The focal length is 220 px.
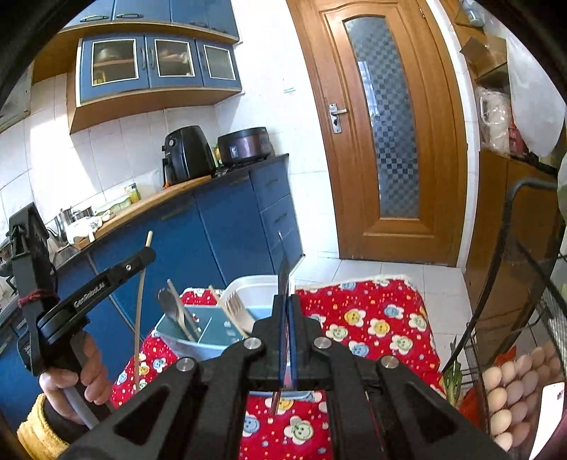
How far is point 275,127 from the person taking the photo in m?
1.29

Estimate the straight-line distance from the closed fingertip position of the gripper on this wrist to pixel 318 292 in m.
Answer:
0.32

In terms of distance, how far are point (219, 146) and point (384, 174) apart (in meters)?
1.00

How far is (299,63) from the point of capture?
0.98 metres

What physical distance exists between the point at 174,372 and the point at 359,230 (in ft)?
4.64

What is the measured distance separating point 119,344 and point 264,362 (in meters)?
0.77

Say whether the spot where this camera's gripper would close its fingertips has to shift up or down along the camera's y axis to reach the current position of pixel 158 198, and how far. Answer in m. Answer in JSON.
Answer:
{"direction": "up", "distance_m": 0.197}

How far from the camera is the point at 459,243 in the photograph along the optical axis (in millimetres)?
1051

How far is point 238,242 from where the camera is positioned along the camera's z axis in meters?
1.05

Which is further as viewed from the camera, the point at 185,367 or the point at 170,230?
the point at 170,230

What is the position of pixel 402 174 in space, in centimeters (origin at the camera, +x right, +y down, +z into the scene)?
(68.2, -41.3, 106.9)

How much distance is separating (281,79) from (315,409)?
153.3 cm

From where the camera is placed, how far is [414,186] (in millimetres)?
1065

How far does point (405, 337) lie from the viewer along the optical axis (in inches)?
11.52

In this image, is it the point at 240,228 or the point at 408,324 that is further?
the point at 240,228

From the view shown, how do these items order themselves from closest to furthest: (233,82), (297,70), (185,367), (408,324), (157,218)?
(185,367), (408,324), (157,218), (297,70), (233,82)

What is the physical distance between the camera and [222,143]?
115.6cm

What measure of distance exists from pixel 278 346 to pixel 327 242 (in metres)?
1.51

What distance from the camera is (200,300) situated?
505 millimetres

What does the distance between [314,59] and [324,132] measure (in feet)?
1.58

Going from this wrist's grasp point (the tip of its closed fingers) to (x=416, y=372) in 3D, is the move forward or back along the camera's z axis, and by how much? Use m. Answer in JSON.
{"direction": "forward", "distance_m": 0.104}

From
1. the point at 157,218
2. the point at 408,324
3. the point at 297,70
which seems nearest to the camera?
the point at 408,324

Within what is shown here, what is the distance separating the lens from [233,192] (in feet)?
3.23

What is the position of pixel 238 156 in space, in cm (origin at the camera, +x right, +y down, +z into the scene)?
(-26.3, -51.3, 115.4)

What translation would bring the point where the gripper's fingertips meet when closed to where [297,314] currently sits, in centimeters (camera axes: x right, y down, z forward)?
(0.5, -0.3, -2.6)

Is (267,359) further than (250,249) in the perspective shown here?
No

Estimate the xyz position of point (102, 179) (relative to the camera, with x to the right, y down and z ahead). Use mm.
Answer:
(-936, -341, 790)
